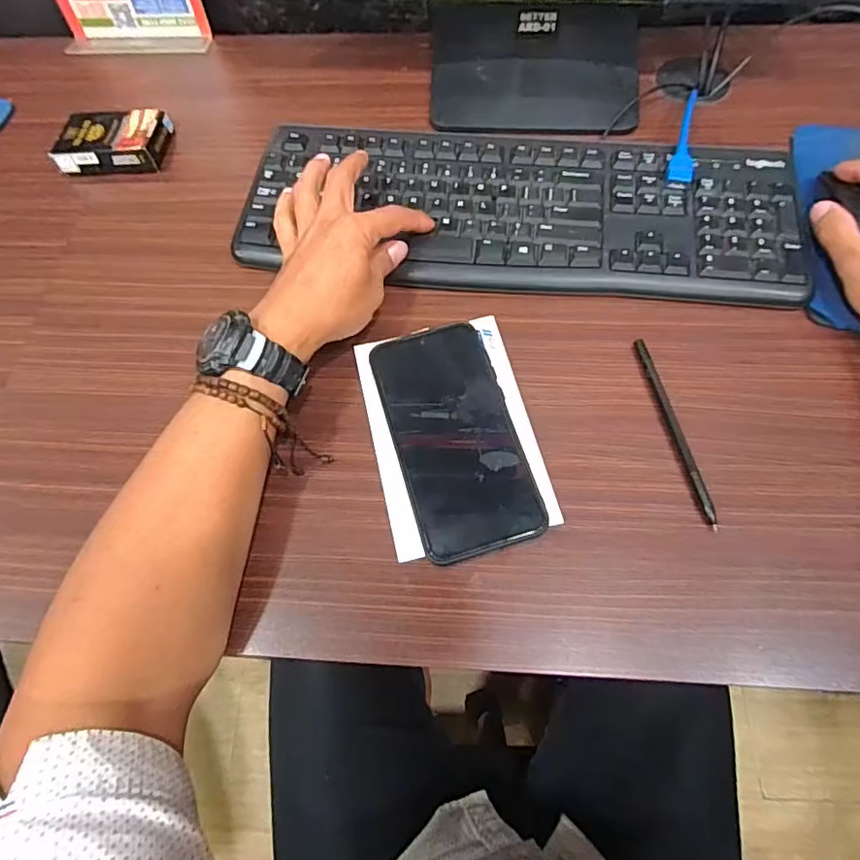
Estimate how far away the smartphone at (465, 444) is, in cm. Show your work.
Edge pixels: (413, 333), (481, 554)
Actual span parallel to the image plane ≈ 15.5 cm
Span in the image = √((481 - 413)² + (554 - 333)²) = 231 px
Focal length ≈ 540 px
Distance = focal length × actual span / span in the image = 540 × 15.5 / 231 = 36.2 cm
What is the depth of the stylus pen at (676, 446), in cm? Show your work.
Edge pixels: (635, 340), (715, 528)
Actual span parallel to the image plane ≈ 13.8 cm
Span in the image = √((715 - 635)² + (528 - 340)²) = 204 px
Distance = focal length × actual span / span in the image = 540 × 13.8 / 204 = 36.5 cm
